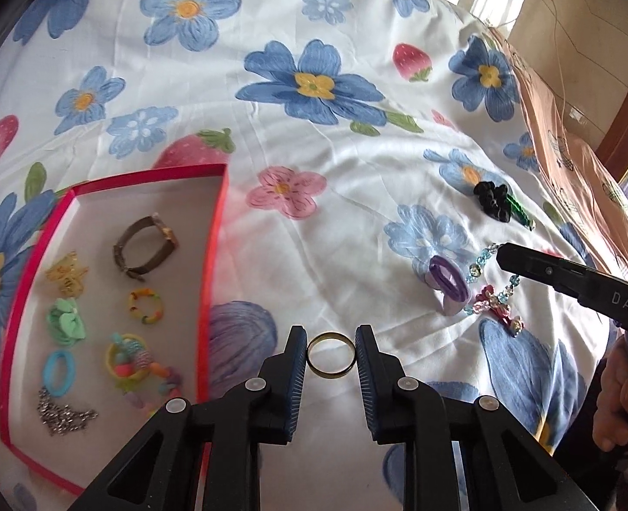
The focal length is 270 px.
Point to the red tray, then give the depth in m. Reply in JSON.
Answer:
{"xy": [175, 316], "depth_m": 0.186}

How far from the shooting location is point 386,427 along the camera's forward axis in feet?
0.20

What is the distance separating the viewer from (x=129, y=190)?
0.850 ft

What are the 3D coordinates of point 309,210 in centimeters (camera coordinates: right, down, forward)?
(-0.4, -4.6, 27.6)

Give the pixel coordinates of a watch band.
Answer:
(143, 247)

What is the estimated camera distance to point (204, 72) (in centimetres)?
39.6

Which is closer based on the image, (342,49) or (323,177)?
(323,177)

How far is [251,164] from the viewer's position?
308 mm

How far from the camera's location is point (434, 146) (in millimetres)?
442

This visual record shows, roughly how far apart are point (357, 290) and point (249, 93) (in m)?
0.41

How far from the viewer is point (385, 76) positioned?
1.794 ft

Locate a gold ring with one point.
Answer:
(331,354)

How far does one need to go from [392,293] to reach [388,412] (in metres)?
0.16

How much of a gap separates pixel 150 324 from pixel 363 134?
0.38 m

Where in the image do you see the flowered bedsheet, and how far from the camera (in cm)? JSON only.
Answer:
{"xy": [349, 212], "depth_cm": 28.2}

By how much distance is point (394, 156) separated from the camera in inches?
14.58

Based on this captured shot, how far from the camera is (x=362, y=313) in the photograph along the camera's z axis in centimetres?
20.9

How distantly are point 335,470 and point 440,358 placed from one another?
0.384 ft

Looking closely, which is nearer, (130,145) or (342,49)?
(130,145)

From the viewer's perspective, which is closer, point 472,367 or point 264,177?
point 472,367

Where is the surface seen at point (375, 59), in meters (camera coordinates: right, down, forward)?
(0.139, -0.479, 0.519)
